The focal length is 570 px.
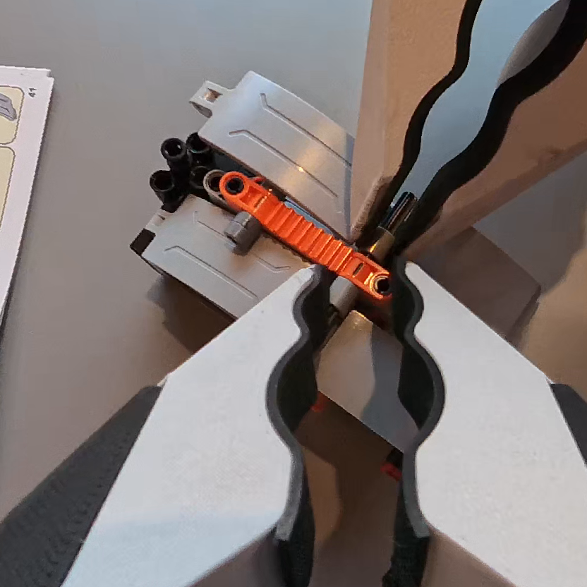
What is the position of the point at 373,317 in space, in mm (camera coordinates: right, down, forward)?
(23, 7, 157)

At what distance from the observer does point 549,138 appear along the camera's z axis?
0.125 m

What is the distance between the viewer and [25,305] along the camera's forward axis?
0.734 feet

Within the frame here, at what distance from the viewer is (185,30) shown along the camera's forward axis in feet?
0.811

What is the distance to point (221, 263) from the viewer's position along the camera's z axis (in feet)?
0.531

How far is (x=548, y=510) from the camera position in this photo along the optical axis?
6.8 cm

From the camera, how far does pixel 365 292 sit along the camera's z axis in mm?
150

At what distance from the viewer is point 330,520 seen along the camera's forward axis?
193mm

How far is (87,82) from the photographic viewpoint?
0.245 meters

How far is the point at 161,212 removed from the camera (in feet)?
0.584
